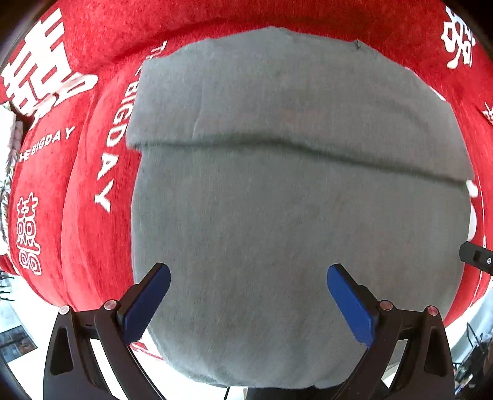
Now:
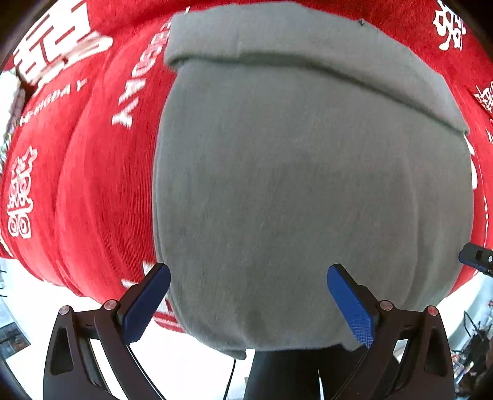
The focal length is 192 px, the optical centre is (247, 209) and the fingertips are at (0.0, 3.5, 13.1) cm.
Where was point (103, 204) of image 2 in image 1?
[99, 275]
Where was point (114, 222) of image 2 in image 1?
[110, 292]
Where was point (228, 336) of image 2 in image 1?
[207, 376]
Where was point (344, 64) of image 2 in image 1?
[321, 137]
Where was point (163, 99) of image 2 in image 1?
[132, 185]
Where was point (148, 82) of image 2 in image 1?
[120, 160]
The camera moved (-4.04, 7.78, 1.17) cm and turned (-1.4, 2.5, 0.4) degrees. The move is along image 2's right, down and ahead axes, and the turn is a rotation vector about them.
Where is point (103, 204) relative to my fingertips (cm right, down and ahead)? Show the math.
Same point in image 1: (99, 275)
Lens distortion: too large to triangulate
Estimated depth ≈ 14.1 cm
Right of the camera ≈ -13.5 cm
Down from the camera ≈ -0.5 cm
From the fingertips = (right, down, depth) - fingertips = (-13.5, -0.5, 14.1) - (0.0, 3.5, 13.1) = (-13.5, -4.0, 1.0) cm
Between the fingers? no
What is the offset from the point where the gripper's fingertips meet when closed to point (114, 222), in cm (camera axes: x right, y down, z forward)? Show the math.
Same point in image 1: (110, 292)
Lens distortion: too large to triangulate
Estimated depth ≈ 14.1 cm
Right of the camera ≈ -11.9 cm
Down from the camera ≈ 1.2 cm
From the fingertips = (right, down, depth) - fingertips = (-11.9, 1.2, 14.1) - (0.0, 3.5, 13.1) = (-11.9, -2.3, 1.0) cm
Between the fingers? no
